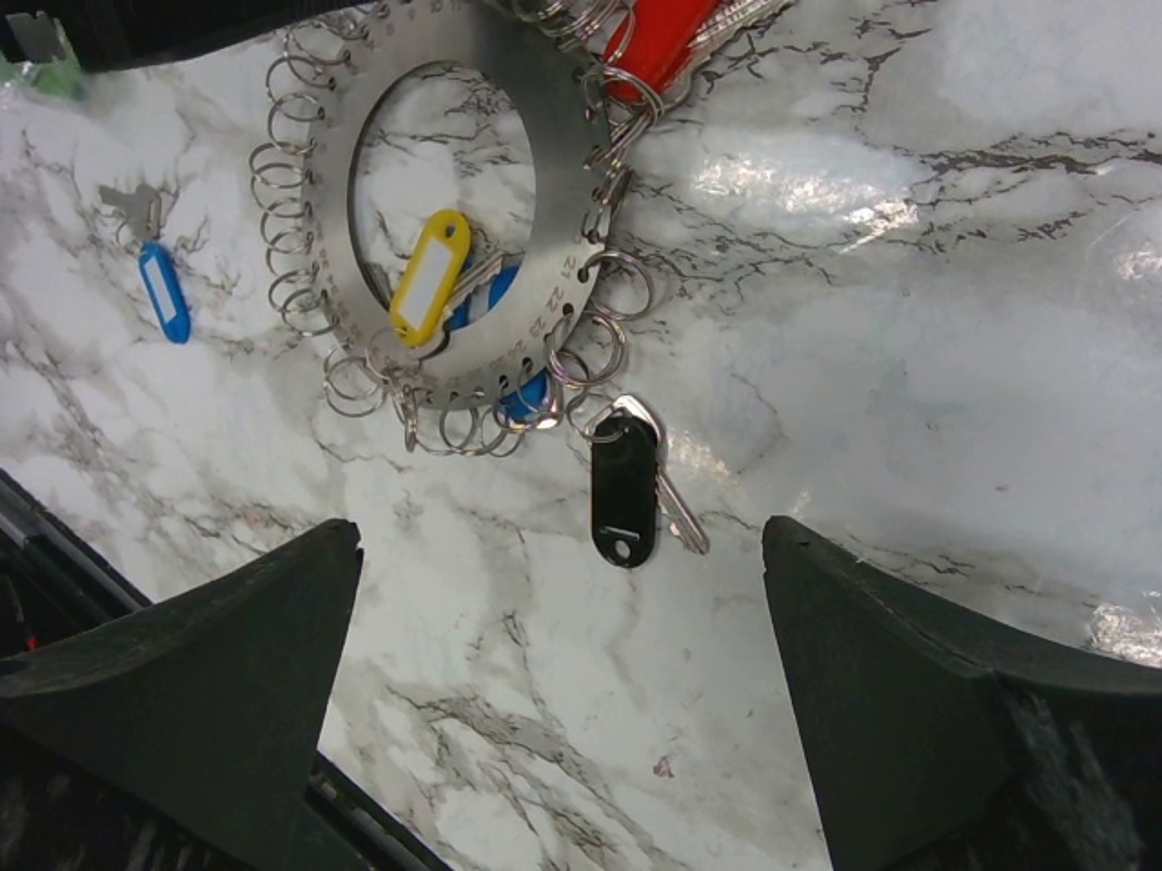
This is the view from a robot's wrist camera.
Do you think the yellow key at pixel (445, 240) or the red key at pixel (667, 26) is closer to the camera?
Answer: the red key
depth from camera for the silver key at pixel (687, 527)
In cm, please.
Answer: 21.4 centimetres
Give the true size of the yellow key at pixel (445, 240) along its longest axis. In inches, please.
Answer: 1.9 inches
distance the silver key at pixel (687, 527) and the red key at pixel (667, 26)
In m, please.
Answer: 0.138 metres
